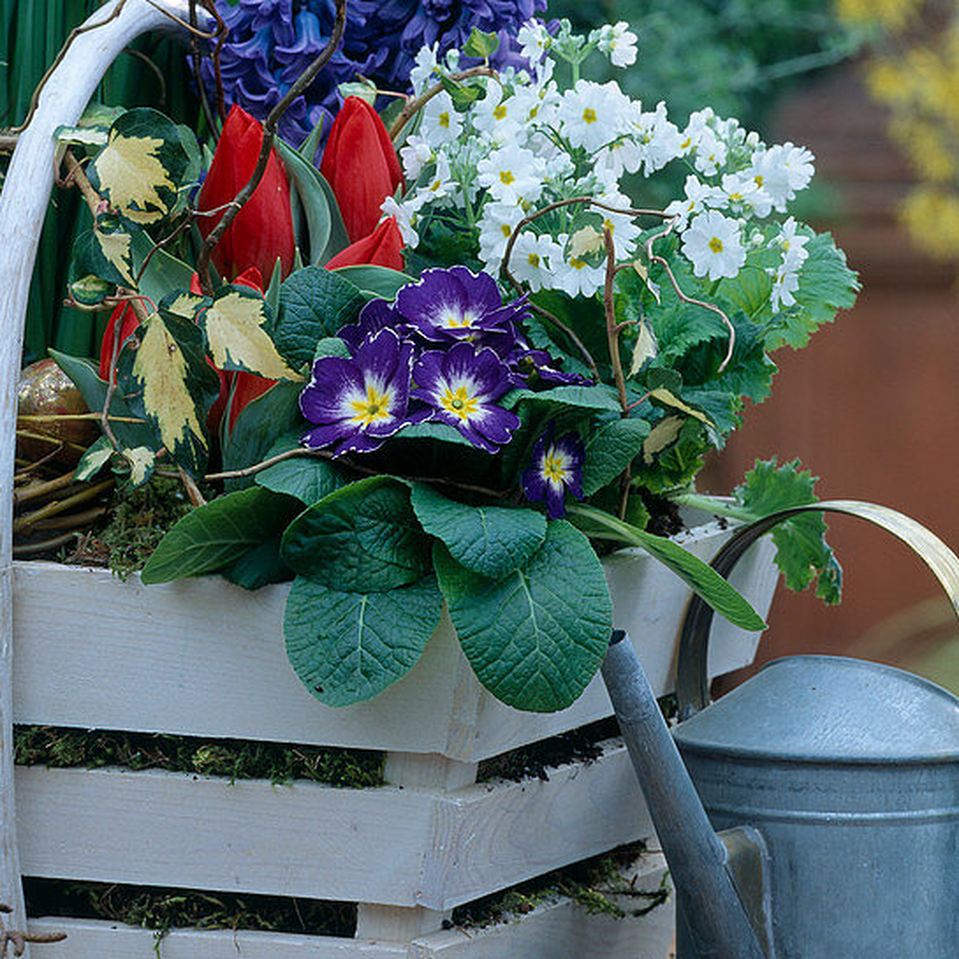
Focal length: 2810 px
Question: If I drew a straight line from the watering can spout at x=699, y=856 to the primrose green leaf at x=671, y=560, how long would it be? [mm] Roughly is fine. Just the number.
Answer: 100

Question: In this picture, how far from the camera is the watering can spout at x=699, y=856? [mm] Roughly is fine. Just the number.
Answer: 947

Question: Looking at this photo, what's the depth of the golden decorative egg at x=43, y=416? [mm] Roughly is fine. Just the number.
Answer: 988

